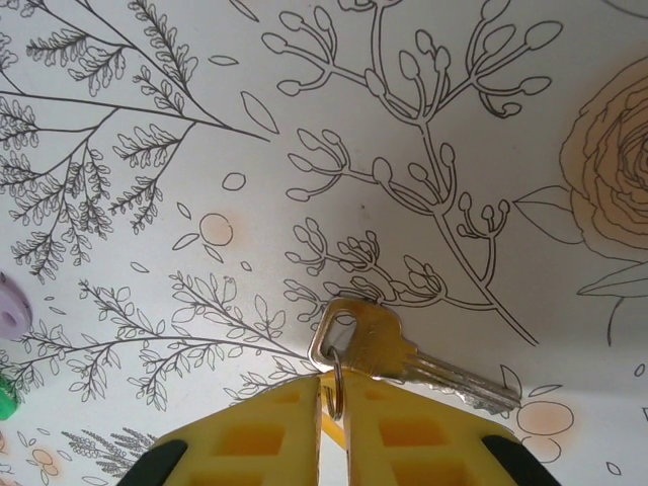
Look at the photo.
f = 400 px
Along the camera's viewing axis, the surface at 28,64 is 3.7 inches out.
distance from the surface at 135,65 to the surface at 53,184 is roughly 1.7 inches
The surface at 53,184 lies at roughly 4.2 inches from the camera.
